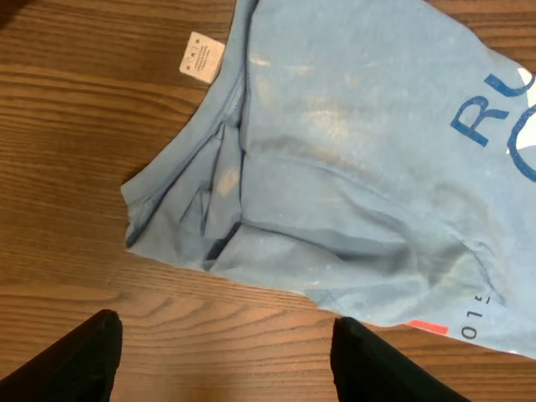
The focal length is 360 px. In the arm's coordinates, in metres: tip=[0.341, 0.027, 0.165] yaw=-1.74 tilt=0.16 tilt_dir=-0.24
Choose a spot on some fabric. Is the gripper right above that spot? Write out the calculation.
Fabric: pixel (363, 183)
Going straight down, the gripper lands at: (225, 179)
Gap right in the image ≈ 0.101 m
Gap up in the image ≈ -0.002 m
Image right, in the arm's axes = (cos(yaw), sin(yaw)) = (cos(-1.74), sin(-1.74)) = (-0.168, -0.986)
Image up, in the arm's axes = (-sin(yaw), cos(yaw)) = (0.986, -0.168)
Move = gap right × image right + gap up × image up = 0.101 × (-0.168, -0.986) + (-0.002) × (0.986, -0.168) = (-0.019, -0.099) m
New position = tip + move = (0.341, 0.027) + (-0.019, -0.099) = (0.322, -0.072) m
Length of the move = √((-0.019)² + (-0.099)²) = 0.101 m
Lined up (within 0.02 m)? 0.101 ≥ 0.02, so no
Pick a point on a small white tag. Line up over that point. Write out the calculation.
Small white tag: pixel (201, 57)
Going straight down, the gripper lands at: (225, 179)
Gap right in the image ≈ -0.016 m
Gap up in the image ≈ 0.081 m
Image right, in the arm's axes = (cos(yaw), sin(yaw)) = (cos(-1.74), sin(-1.74)) = (-0.168, -0.986)
Image up, in the arm's axes = (-sin(yaw), cos(yaw)) = (0.986, -0.168)
Move = gap right × image right + gap up × image up = -0.016 × (-0.168, -0.986) + 0.081 × (0.986, -0.168) = (0.083, 0.002) m
New position = tip + move = (0.341, 0.027) + (0.083, 0.002) = (0.424, 0.029) m
Length of the move = √(0.083² + 0.002²) = 0.083 m
Lined up already (within 0.02 m)? 0.083 ≥ 0.02, so no
